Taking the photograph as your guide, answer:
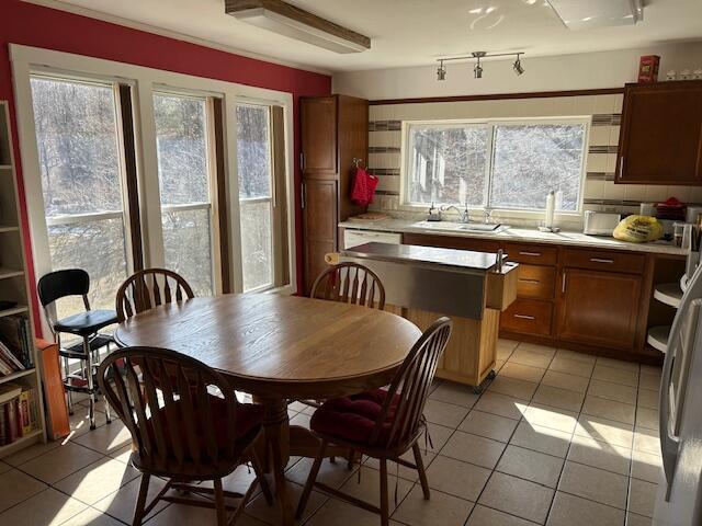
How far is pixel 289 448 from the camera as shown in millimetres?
2385

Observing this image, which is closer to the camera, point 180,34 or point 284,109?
point 180,34

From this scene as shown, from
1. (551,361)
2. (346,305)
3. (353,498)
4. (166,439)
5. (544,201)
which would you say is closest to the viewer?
(166,439)

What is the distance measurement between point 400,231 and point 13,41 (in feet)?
9.97

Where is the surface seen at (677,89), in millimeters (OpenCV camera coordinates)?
(2289, -1220, 3703)

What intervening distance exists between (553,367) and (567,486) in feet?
4.84

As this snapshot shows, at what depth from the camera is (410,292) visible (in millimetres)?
3365

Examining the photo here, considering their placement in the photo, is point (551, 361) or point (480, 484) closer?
point (480, 484)

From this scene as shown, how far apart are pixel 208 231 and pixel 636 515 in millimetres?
3423

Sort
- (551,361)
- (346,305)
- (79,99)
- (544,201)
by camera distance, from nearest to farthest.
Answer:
1. (346,305)
2. (79,99)
3. (551,361)
4. (544,201)

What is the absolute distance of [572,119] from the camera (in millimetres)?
4461

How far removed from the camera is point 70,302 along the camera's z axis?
3.35m

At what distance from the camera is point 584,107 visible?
434 cm

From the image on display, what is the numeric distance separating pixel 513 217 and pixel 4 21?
395 cm

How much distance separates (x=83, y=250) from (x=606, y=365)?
3.71 metres

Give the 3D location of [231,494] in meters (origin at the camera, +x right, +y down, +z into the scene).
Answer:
(-0.49, 0.96, 2.19)

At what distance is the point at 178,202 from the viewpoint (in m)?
4.01

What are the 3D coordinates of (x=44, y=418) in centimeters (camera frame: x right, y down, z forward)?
(-161, 81, 277)

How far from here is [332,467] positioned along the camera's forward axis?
2.58m

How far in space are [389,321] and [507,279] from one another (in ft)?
3.52

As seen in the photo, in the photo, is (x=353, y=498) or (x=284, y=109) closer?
(x=353, y=498)

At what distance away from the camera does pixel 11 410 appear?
2.65m

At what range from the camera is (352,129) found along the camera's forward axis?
16.7 ft
